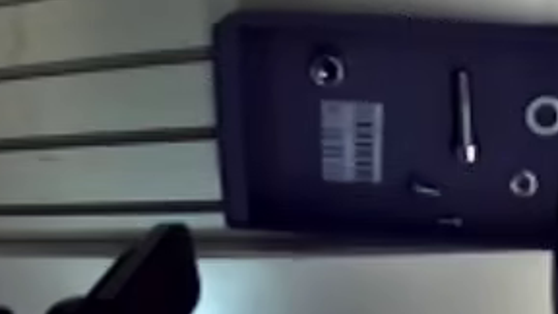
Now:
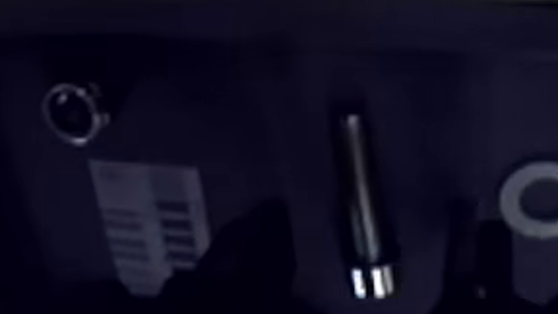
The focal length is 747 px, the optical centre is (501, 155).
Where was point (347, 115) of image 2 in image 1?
[459, 72]
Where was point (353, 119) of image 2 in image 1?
[462, 74]
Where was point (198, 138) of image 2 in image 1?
[385, 87]
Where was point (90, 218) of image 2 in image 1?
[313, 134]
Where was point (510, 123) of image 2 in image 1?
[529, 77]
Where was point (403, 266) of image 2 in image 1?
[481, 149]
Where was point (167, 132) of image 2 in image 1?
[369, 85]
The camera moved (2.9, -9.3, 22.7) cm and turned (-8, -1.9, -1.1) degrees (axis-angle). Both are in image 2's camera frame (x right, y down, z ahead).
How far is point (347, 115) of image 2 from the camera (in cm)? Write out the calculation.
Same point in image 1: (459, 72)
Lens distortion: small
Corrected for the turn = (459, 72) rotated by (8, 1.9, 1.1) degrees = (486, -36)
Parallax in y = -36 - 115 = -151 px
Pixels from centre = -36 - 155 = -191 px
Depth = (focal length * move down - pixels from centre * move ahead) / parallax = (747 * (-9.3) - (-191) * 22.7) / (-151) = (-6947.1 - (-4335.7)) / (-151) = -2611.4 / (-151) = 17.3 cm
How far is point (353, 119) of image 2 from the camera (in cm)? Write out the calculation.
Same point in image 1: (462, 74)
Lens distortion: small
Corrected for the turn = (462, 74) rotated by (8, 1.9, 1.1) degrees = (489, -34)
Parallax in y = -34 - 119 = -153 px
Pixels from centre = -34 - 155 = -189 px
Depth = (focal length * move down - pixels from centre * move ahead) / parallax = (747 * (-9.3) - (-189) * 22.7) / (-153) = (-6947.1 - (-4290.3)) / (-153) = -2656.8 / (-153) = 17.4 cm
